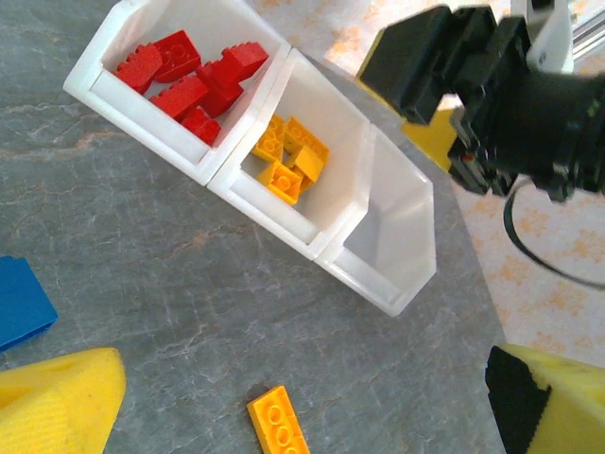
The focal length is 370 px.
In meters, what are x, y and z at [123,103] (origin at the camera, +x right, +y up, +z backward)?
(-0.128, 0.091, -0.270)

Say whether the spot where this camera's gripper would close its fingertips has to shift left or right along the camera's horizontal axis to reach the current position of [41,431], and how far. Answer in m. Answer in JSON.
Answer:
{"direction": "left", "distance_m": 0.049}

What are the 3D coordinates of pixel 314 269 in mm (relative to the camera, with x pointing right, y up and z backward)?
(17, -43, -387)

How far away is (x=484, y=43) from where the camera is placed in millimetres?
198

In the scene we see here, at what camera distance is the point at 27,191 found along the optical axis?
0.24 m

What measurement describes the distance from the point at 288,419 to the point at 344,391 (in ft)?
0.26

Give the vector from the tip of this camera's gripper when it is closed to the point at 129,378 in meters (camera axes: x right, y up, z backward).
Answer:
(-0.109, -0.062, -0.142)

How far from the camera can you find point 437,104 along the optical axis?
0.21m

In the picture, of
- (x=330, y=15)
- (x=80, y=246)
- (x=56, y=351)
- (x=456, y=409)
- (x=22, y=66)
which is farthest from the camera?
(x=330, y=15)

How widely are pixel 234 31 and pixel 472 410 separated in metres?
0.53

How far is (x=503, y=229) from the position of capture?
0.70 meters

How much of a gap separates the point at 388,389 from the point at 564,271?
426mm

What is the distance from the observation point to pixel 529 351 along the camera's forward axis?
84mm

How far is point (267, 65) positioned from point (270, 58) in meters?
0.02

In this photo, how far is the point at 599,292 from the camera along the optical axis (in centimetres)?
57.1

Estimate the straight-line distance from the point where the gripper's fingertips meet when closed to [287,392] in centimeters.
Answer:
23.6

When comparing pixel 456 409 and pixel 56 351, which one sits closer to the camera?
pixel 56 351

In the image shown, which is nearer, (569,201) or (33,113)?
(33,113)

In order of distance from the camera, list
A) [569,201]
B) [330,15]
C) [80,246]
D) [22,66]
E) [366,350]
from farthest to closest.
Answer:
[569,201] > [330,15] > [366,350] > [22,66] > [80,246]

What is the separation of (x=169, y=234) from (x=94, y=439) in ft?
0.73

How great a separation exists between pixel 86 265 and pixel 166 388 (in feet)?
0.32

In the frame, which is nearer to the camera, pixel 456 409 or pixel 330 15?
pixel 456 409

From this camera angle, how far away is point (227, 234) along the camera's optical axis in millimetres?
333

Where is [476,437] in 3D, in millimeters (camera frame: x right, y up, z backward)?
(220, -258, -453)

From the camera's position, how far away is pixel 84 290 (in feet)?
0.78

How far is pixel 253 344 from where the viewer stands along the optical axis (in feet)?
1.00

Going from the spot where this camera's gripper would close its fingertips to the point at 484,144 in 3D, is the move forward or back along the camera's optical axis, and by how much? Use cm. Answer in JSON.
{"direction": "forward", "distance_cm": 11.1}
